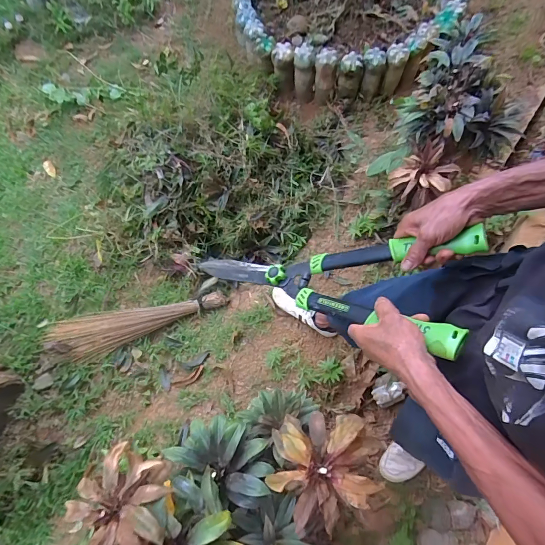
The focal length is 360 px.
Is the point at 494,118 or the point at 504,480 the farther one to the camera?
the point at 494,118

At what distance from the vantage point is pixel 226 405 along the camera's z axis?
116.2 cm

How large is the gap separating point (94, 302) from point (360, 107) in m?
1.381

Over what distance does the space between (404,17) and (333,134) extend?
2.433 ft

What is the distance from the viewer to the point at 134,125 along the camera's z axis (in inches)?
56.25

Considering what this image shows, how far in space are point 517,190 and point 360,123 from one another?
1.308 meters

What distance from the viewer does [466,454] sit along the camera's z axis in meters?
0.340

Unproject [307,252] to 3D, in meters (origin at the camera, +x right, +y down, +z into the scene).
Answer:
(0.131, -0.073, 1.344)

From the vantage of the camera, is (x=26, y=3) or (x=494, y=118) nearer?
(x=494, y=118)

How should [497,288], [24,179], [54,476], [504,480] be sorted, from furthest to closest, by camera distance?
[24,179] > [54,476] > [497,288] > [504,480]

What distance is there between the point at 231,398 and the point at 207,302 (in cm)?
33.9

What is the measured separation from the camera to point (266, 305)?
129.7cm

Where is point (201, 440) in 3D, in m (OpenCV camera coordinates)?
(-0.135, 0.322, 0.678)

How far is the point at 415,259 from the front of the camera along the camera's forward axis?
1.596ft

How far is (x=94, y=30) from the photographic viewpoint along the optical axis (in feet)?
6.170

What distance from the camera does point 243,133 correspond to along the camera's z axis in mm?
1312

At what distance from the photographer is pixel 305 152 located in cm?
142.8

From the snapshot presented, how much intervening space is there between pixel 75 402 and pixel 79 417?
0.174 feet

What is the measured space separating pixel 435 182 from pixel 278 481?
787mm

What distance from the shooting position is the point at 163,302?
1361 millimetres

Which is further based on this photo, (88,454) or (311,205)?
(311,205)

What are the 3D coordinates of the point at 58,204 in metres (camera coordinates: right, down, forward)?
(-0.897, -0.285, 1.540)

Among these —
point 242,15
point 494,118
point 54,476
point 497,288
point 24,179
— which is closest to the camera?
point 497,288
